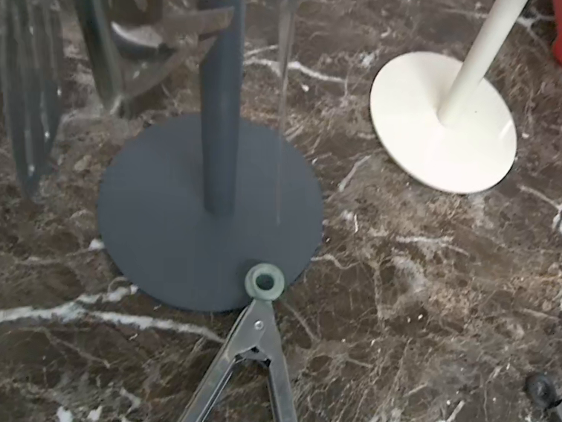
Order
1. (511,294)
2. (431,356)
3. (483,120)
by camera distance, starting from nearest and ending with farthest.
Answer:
(431,356), (511,294), (483,120)

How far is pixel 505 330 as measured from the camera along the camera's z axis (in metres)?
0.342

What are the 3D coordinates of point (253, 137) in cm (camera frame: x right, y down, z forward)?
(-1.6, -5.0, 38.5)

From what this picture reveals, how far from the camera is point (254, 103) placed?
0.405 m

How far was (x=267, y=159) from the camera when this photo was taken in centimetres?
37.8

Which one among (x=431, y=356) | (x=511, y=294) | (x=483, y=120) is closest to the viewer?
(x=431, y=356)

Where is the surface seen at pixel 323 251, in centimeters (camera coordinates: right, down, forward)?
(3.2, 2.7, 35.7)

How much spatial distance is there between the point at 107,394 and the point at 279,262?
11.7 centimetres

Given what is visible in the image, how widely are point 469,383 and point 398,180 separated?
6.14 inches

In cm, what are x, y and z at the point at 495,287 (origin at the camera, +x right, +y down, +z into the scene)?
(16.4, 5.6, 35.6)

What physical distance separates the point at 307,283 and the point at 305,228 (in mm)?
37

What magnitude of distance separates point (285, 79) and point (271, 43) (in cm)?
4.5

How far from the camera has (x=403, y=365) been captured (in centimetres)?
32.5

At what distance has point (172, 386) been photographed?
1.017 ft

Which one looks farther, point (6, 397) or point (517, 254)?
point (517, 254)

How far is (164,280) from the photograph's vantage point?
0.333m

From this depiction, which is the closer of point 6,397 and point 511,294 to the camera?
point 6,397

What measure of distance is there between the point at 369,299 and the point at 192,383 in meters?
0.120

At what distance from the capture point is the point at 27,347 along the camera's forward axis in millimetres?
315

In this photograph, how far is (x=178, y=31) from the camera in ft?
0.577

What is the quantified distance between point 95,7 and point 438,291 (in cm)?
27.8

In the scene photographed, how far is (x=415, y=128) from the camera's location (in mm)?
411

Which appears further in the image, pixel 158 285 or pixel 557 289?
pixel 557 289
